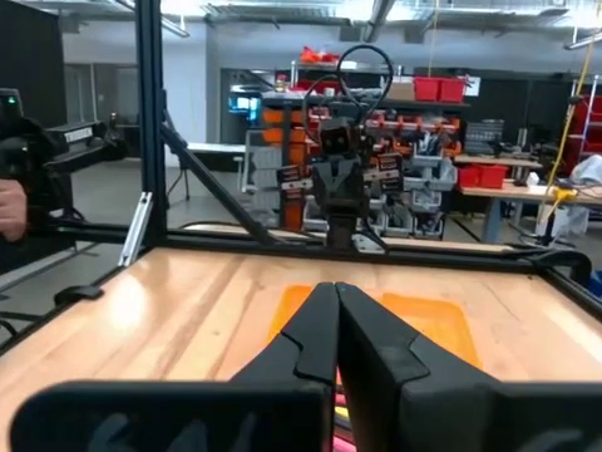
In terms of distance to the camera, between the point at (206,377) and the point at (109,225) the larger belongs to the point at (109,225).
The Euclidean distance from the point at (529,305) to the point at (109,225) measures 0.78 meters.
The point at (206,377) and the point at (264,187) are 2.62 meters apart.
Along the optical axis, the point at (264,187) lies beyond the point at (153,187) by 2.23 meters.
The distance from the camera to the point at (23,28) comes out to 2.42 meters.
